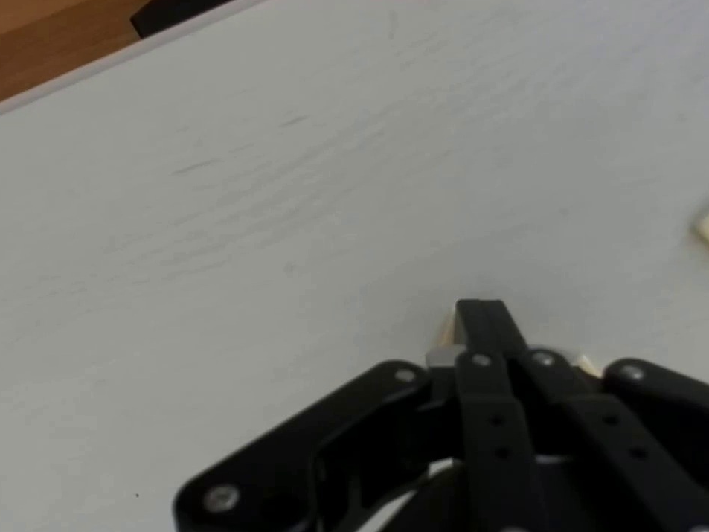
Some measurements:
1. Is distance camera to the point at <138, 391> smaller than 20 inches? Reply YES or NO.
YES
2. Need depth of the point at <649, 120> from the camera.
6.2 inches
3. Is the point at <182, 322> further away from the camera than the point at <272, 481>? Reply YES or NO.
YES
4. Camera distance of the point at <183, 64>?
6.9 inches
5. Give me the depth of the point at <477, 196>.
6.6 inches
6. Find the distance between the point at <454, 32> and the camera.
6.4 inches
